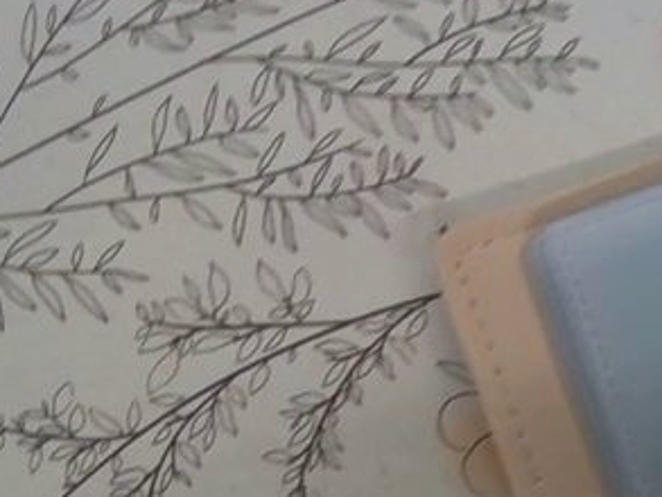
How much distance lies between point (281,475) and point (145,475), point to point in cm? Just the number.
2.0
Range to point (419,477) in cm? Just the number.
12.0
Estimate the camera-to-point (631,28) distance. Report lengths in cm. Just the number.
12.6
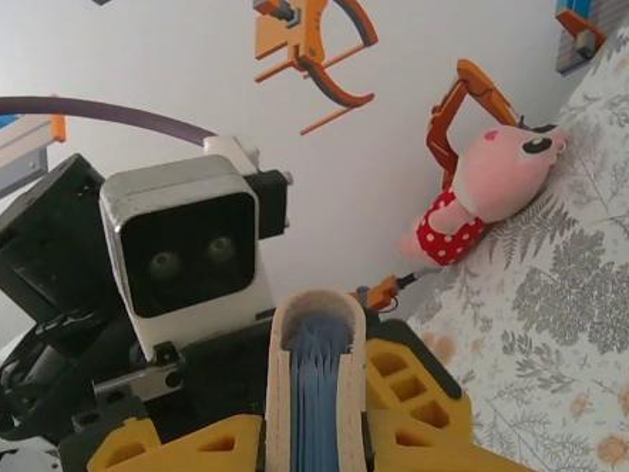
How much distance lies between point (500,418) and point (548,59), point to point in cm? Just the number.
47.1
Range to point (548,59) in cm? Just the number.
71.4
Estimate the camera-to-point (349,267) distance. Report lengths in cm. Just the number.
75.8
